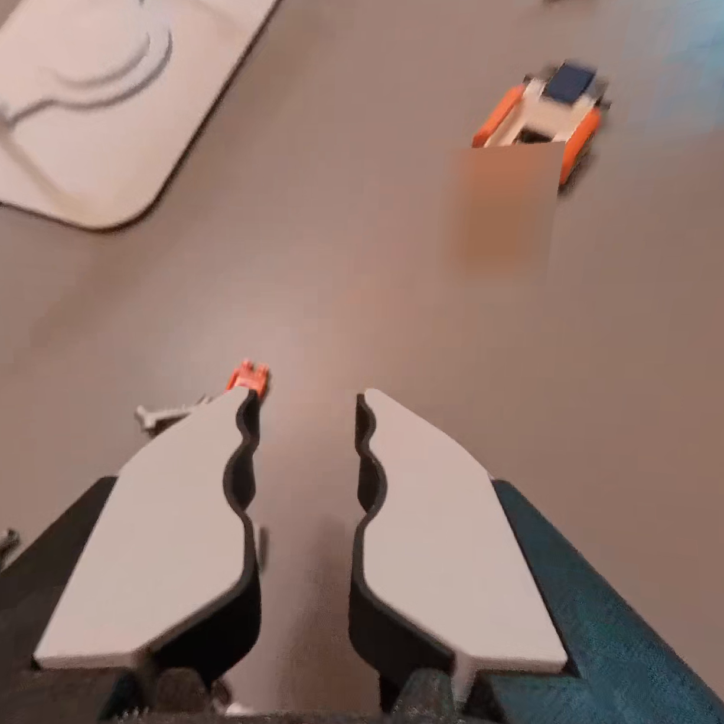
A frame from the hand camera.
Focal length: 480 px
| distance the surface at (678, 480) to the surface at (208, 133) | 285 mm |
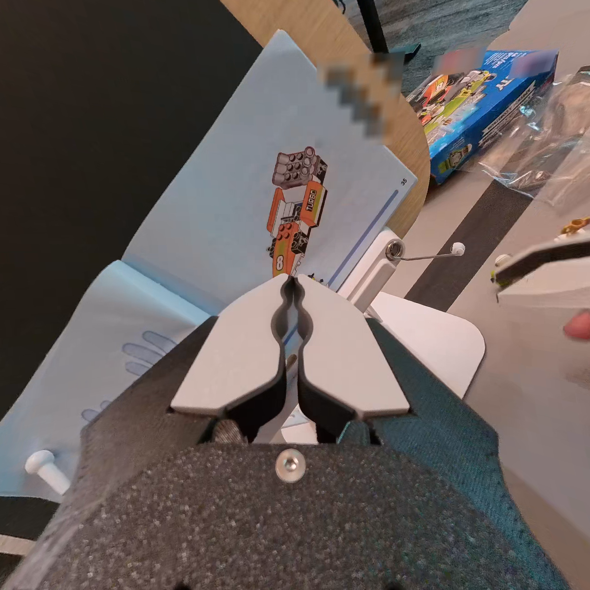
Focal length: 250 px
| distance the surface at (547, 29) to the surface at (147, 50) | 539 mm |
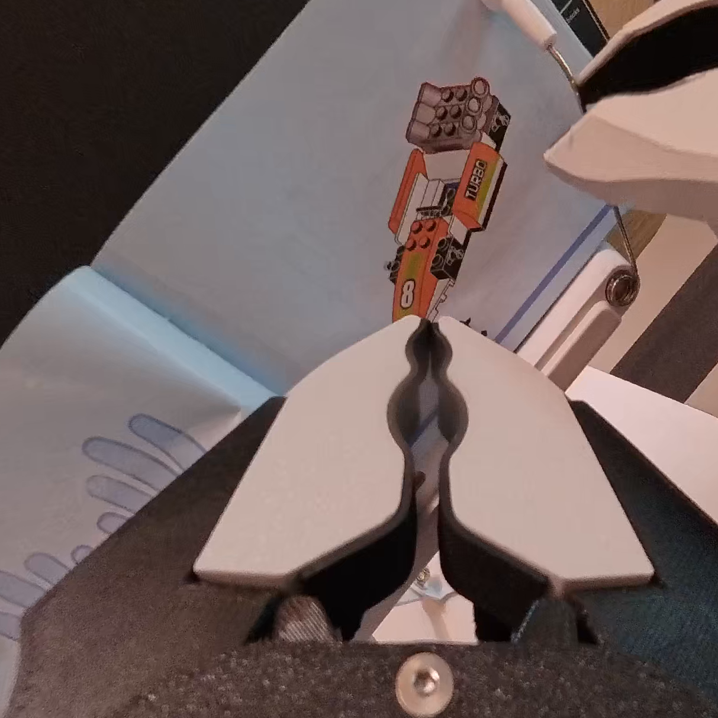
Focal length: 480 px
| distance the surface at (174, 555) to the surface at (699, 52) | 145 mm |
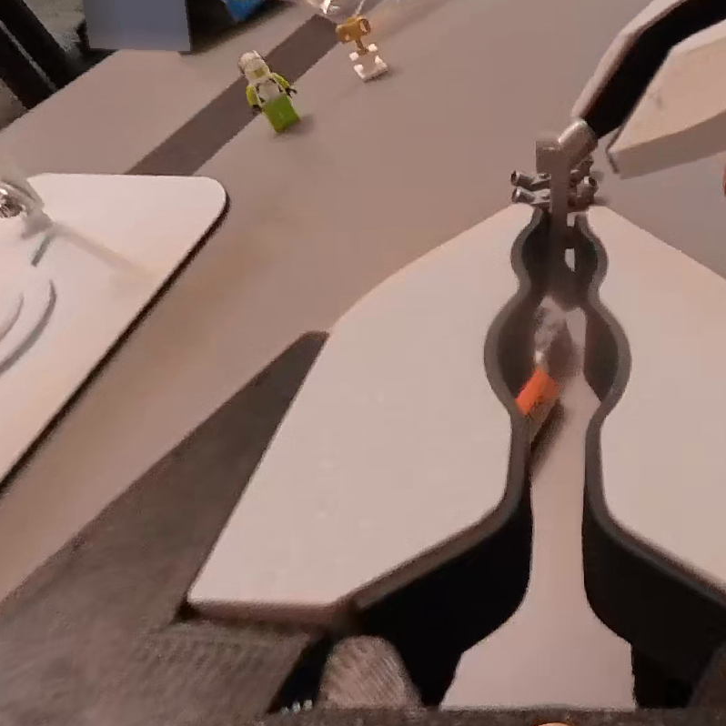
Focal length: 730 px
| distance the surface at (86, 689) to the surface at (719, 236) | 252 mm |
